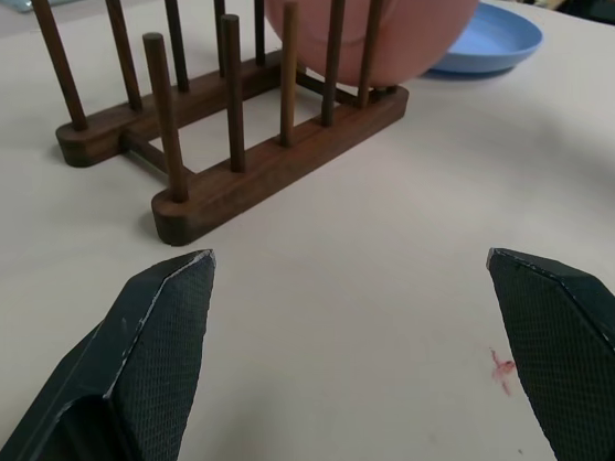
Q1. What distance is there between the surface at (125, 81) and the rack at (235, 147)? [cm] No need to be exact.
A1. 10 cm

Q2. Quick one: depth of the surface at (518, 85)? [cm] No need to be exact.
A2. 38 cm

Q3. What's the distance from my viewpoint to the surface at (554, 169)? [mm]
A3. 281 mm

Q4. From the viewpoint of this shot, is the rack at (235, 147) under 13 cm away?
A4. No

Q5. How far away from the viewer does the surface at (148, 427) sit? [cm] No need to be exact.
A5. 7 cm

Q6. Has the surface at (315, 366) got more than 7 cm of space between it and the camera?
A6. Yes

